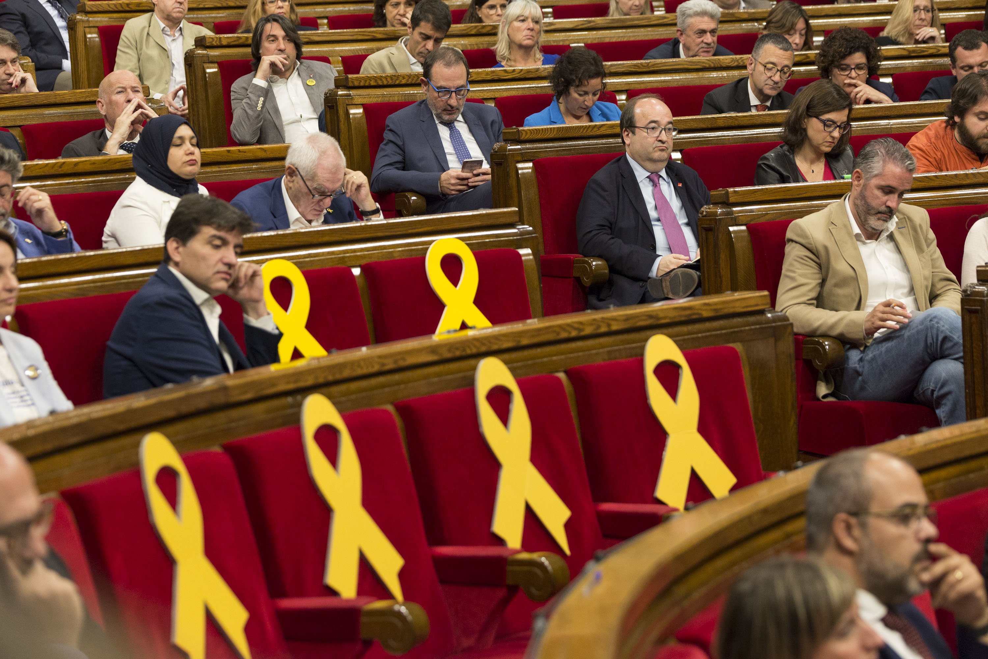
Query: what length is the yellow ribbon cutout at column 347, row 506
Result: 0.53 meters.
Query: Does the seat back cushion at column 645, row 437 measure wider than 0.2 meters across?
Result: Yes.
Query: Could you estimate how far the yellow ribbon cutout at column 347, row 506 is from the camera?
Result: 4.15 meters.
